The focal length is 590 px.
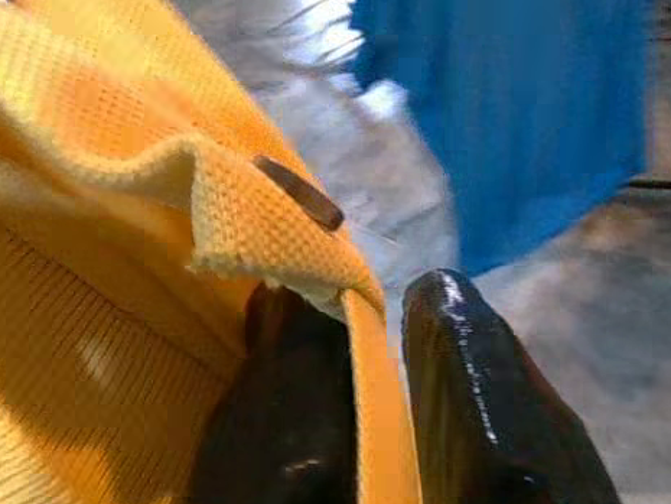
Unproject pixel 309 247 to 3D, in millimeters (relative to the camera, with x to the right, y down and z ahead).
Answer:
(-3, -1, 67)

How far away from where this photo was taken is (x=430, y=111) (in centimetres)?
71.8

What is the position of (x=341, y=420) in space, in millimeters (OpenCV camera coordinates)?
(1, 18, 61)

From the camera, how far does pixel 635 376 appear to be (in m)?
0.974

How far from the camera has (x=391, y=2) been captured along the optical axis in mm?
618

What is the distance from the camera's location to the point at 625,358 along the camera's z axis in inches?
39.36

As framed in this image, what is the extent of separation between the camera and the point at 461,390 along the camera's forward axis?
0.063 meters

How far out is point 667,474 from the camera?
863mm

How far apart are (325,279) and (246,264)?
1.1 cm

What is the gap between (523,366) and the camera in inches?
2.75

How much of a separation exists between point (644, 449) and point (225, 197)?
101.0cm

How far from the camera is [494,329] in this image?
0.245ft

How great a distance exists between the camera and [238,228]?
0.198ft

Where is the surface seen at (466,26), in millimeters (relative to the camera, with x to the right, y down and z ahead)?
(147, -253, 668)

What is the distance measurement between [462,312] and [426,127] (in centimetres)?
69.5

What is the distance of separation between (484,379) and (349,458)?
0.017 metres
